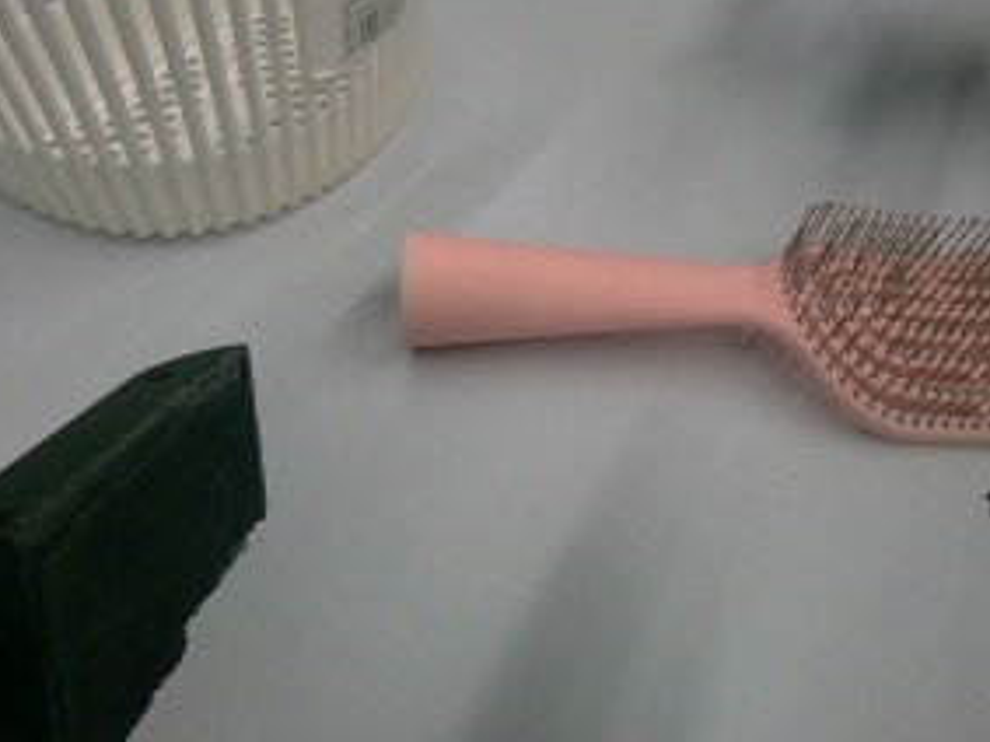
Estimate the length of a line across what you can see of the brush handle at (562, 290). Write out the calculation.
True size ≈ 9.8 cm
Edge pixels: (404, 290), (771, 290)
Size in the image = 771 − 404 = 367 px
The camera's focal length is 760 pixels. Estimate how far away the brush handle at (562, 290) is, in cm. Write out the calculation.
Depth = focal length × true size ÷ size in the image = 760 × 9.8 ÷ 367 = 20.3 cm
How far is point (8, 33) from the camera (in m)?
0.164
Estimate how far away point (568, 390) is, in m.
0.206
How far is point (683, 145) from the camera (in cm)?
28.4
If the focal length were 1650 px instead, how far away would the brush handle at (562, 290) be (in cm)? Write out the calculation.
Depth = focal length × true size ÷ size in the image = 1650 × 9.8 ÷ 367 = 44.1 cm
